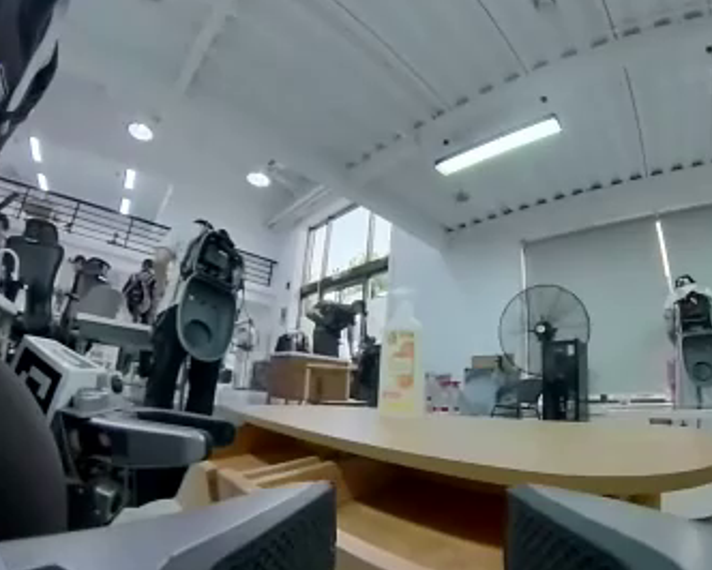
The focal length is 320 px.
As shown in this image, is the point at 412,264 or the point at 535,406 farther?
the point at 412,264

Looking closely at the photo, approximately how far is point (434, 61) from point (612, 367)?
352.5 centimetres

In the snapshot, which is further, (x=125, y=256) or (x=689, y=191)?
(x=125, y=256)

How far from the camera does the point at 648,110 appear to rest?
78.09 inches

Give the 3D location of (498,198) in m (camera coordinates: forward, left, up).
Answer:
(3.795, -1.758, 1.141)

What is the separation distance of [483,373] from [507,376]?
0.265 metres

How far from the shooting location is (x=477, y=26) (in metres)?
1.885

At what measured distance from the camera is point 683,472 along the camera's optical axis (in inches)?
5.57

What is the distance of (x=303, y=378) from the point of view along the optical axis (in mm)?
2506

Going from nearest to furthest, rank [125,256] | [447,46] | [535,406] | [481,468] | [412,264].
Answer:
[481,468] → [447,46] → [535,406] → [412,264] → [125,256]

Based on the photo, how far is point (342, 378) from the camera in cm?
267.3

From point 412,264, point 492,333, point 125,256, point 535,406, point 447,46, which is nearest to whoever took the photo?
point 447,46

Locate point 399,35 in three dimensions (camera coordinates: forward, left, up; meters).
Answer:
(2.091, -0.243, 1.833)

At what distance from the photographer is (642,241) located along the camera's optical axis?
2860mm

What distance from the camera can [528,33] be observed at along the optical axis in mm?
1807

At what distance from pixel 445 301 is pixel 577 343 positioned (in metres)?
2.264

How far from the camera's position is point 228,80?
8.671 ft

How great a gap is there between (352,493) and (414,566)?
309mm

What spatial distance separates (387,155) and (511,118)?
127.5 cm

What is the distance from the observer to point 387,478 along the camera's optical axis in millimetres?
455

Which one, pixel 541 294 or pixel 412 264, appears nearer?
pixel 541 294

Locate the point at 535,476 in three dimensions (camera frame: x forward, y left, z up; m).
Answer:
(0.204, -0.139, -0.154)

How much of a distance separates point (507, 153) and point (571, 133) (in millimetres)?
677
